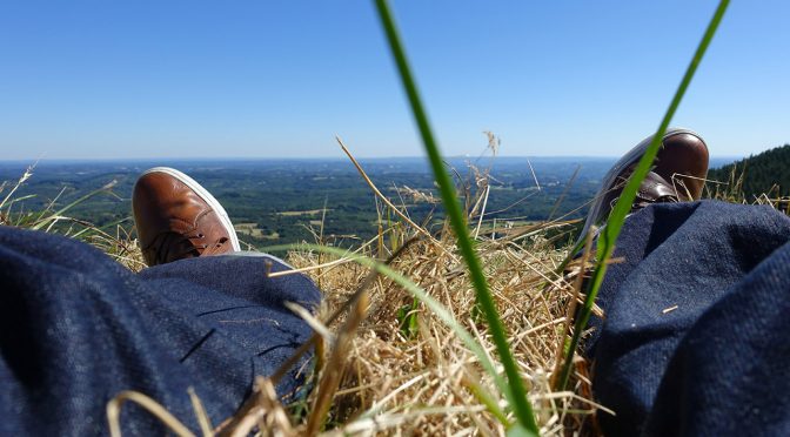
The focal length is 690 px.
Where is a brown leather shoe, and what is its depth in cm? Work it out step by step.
Pixel: (661, 180)
Edge pixels: (582, 230), (707, 148)
Size in the image = sqrt((707 - 582)**2 + (230 - 148)**2) = 149 px
Real size ~ 18.6 cm
Distance = focal length * real size / size in the image = 690 * 18.6 / 149 = 86.1 cm
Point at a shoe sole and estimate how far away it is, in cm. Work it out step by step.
Pixel: (622, 166)
Edge pixels: (578, 237), (670, 128)
Size in the image = sqrt((670 - 578)**2 + (237 - 128)**2) = 143 px
Real size ~ 17.8 cm
Distance = focal length * real size / size in the image = 690 * 17.8 / 143 = 85.9 cm
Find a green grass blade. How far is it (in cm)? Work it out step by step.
Pixel: (72, 206)
Edge pixels: (31, 228), (115, 181)
Size in the image = sqrt((115 - 31)**2 + (228 - 181)**2) = 96 px
Real size ~ 9.4 cm
Distance = focal length * real size / size in the image = 690 * 9.4 / 96 = 67.6 cm
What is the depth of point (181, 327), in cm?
41.4
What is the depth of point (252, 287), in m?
0.532
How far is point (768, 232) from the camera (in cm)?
46.6
